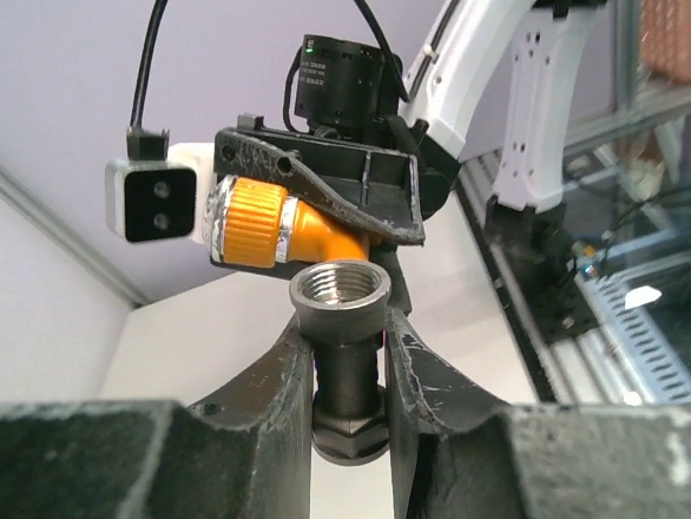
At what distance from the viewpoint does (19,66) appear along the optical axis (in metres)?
0.686

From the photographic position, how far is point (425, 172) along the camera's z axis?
13.51 inches

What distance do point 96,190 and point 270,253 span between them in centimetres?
77.3

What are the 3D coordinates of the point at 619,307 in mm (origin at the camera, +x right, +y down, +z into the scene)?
(331, 58, 540)

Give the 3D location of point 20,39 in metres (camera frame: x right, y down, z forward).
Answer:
(-0.461, -0.312, 0.663)

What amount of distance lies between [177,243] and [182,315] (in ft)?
0.477

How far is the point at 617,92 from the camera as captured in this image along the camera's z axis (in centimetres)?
75.0

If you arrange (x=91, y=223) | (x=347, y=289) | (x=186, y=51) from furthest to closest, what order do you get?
(x=91, y=223) > (x=186, y=51) > (x=347, y=289)

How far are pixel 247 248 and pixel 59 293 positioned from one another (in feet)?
2.652

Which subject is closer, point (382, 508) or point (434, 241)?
point (382, 508)

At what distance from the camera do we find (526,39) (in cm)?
42.7

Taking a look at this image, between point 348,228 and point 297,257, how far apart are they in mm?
26

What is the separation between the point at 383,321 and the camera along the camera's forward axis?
11.4 centimetres

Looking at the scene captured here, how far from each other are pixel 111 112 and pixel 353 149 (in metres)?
0.658

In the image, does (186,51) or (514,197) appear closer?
(514,197)

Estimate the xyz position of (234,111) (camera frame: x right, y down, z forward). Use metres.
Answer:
(-0.181, -0.240, 0.752)

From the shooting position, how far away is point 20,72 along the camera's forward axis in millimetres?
692

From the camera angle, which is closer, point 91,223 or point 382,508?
point 382,508

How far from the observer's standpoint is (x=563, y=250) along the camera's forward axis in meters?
0.531

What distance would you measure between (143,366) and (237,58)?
21.90 inches

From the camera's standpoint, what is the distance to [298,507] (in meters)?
0.086

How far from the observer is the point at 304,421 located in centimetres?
9.7

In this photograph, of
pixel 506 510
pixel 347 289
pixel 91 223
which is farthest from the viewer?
pixel 91 223
